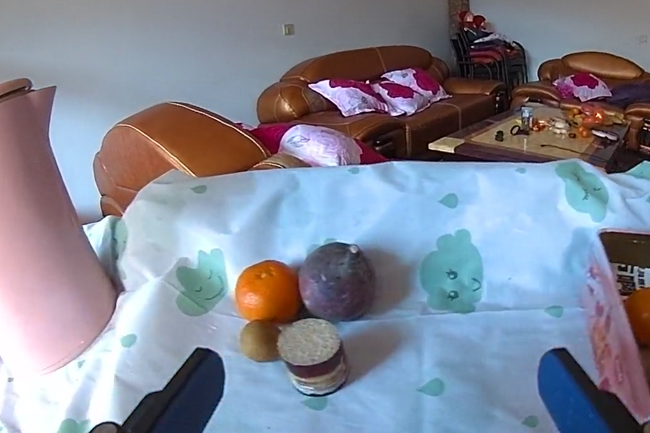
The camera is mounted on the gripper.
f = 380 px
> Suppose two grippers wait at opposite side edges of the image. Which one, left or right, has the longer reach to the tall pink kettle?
Right.
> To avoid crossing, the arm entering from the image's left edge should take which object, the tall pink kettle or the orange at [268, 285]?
The tall pink kettle.
